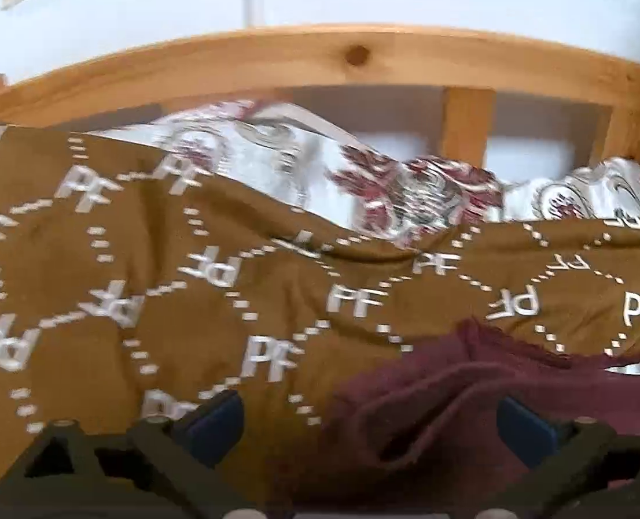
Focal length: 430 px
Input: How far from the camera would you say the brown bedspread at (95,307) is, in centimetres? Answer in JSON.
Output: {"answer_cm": 21.8}
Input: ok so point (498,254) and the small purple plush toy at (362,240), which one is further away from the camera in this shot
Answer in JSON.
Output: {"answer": null}
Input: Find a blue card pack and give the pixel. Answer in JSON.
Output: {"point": null}
